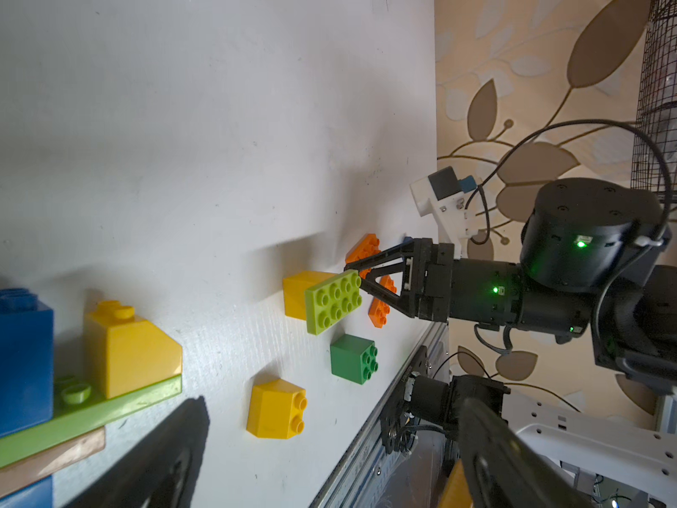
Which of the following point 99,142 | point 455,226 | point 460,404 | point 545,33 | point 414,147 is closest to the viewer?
point 99,142

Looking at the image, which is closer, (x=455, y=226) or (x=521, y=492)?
(x=521, y=492)

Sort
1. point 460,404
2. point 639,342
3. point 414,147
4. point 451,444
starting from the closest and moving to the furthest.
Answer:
point 639,342 → point 460,404 → point 414,147 → point 451,444

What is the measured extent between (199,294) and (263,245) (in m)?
0.060

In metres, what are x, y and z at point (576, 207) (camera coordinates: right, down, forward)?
(0.177, -0.033, 0.213)

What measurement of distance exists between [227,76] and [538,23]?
63.4 cm

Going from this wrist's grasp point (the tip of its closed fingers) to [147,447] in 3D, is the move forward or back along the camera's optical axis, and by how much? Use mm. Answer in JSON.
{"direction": "back", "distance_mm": 26}

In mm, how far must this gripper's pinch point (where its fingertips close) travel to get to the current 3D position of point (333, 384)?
231

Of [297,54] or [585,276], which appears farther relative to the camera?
[297,54]

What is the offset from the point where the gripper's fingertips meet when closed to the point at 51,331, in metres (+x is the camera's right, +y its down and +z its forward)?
(-0.101, -0.024, 0.004)

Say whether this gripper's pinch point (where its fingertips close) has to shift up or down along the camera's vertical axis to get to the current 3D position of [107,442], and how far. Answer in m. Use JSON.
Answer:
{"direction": "down", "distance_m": 0.040}

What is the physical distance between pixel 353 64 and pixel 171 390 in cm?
33.1

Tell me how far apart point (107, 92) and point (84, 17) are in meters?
0.029

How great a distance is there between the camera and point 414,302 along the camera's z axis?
0.270m

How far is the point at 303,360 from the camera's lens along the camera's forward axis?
26.8 cm

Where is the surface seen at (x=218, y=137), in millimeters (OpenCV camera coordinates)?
(-79, -71, 183)

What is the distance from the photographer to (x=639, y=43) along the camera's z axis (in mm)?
471

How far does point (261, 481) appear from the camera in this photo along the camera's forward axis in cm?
23.1

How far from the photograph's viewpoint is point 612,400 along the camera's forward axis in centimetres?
60.6

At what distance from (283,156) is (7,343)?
186 millimetres

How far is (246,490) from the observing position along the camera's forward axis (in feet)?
0.714

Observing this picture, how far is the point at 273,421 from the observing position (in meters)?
0.212

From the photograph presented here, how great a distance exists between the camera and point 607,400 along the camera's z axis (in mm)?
609

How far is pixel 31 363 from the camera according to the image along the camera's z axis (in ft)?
0.312

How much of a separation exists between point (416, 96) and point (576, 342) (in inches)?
23.01

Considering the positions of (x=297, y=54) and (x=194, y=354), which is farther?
(x=297, y=54)

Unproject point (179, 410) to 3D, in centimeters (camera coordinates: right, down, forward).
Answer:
(-4.7, 4.3, 8.3)
